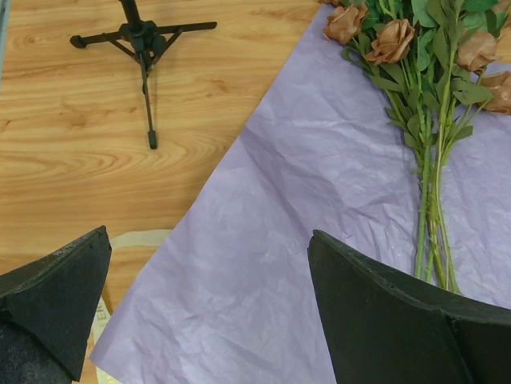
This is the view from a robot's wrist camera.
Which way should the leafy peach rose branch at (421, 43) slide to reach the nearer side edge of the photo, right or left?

right

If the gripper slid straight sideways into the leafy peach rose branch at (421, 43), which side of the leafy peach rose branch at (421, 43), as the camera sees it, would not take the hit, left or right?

right

